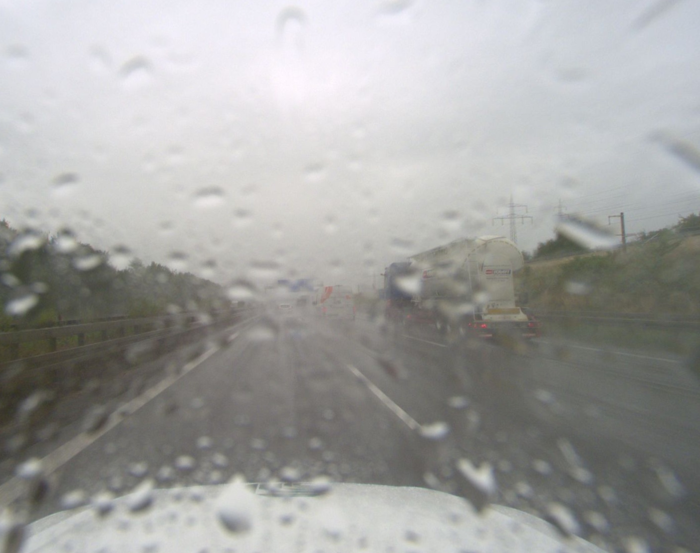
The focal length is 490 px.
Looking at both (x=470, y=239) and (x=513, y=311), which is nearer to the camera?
(x=513, y=311)

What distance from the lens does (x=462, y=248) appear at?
58.3ft

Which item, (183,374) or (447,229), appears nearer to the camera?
(183,374)

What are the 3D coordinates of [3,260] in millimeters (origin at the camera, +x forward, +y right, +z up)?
(46415, -36652, 1765)

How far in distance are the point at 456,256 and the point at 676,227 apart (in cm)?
1349

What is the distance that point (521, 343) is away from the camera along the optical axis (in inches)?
664

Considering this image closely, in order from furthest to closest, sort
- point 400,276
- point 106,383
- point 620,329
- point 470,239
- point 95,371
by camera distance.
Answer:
1. point 400,276
2. point 620,329
3. point 470,239
4. point 95,371
5. point 106,383

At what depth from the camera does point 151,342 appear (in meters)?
14.2

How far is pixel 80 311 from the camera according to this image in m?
16.4

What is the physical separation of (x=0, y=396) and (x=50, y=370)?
0.83m

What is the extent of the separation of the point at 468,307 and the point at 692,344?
6.19 metres

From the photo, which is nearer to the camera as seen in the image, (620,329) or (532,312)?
(532,312)

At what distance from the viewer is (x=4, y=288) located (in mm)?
47574

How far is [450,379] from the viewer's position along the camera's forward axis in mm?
9350

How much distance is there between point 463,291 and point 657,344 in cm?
608

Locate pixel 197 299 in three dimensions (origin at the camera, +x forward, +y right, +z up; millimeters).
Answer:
(24306, -8037, -1179)

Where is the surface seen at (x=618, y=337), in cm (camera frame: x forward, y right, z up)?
(1904, 935, -221)

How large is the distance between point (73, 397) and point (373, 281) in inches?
2332

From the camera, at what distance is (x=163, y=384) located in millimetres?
8694

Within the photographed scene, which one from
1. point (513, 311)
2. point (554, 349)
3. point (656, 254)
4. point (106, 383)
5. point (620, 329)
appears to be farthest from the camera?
point (656, 254)

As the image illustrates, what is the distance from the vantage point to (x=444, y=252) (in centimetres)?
2081

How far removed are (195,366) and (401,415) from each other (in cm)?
653

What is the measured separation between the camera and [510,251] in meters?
17.4
